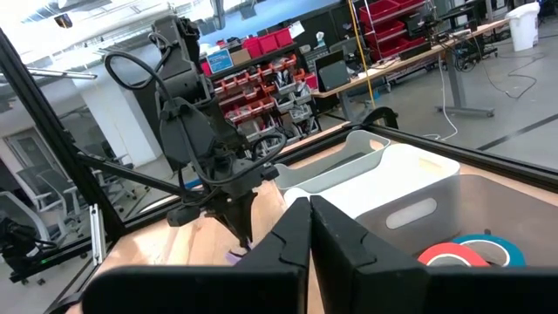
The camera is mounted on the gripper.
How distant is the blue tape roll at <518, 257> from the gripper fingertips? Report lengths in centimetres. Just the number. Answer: 24.0
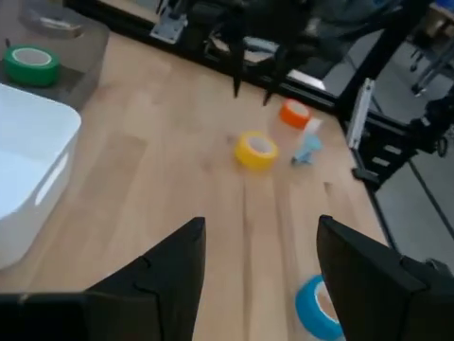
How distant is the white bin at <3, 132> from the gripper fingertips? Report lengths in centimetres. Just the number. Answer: 30.4
